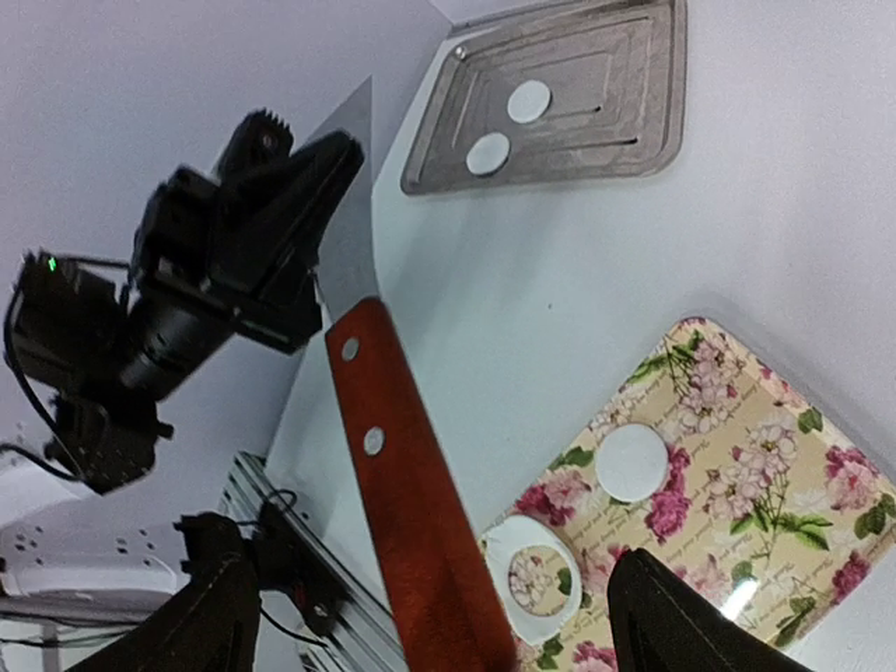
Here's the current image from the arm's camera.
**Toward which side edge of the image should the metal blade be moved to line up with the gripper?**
right

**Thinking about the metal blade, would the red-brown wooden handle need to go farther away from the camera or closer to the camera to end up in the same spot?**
farther

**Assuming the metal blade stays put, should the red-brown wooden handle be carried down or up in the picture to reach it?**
up

